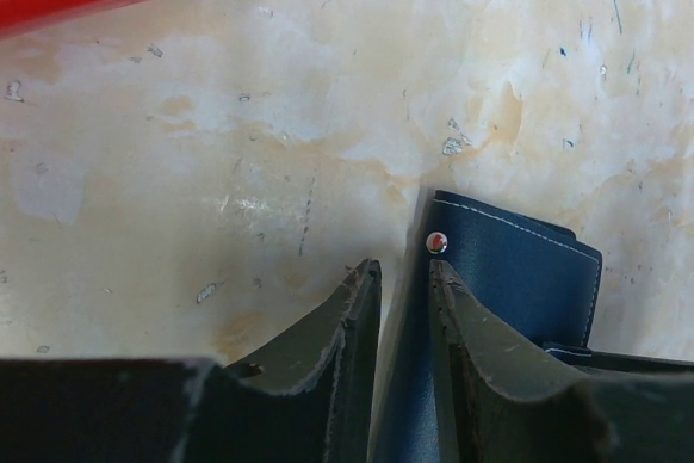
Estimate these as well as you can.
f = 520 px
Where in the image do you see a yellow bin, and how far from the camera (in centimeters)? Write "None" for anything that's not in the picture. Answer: None
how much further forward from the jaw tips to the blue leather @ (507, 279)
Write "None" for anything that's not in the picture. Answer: About 0.7 cm.
